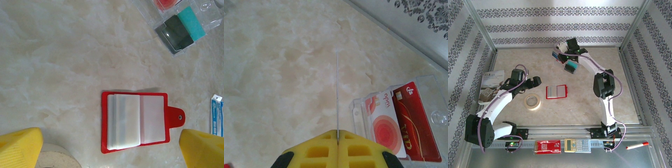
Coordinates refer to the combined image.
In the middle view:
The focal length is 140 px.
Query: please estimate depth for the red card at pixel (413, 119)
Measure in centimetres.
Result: Roughly 16.6 cm.
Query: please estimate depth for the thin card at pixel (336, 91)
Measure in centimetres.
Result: Roughly 26.9 cm.
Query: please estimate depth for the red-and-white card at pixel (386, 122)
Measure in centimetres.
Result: Roughly 18.7 cm.
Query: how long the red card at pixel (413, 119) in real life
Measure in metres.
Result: 0.089 m.
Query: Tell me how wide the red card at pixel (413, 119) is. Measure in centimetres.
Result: Maybe 3.6 cm.
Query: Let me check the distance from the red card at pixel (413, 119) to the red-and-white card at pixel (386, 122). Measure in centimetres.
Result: 3.4 cm or so.
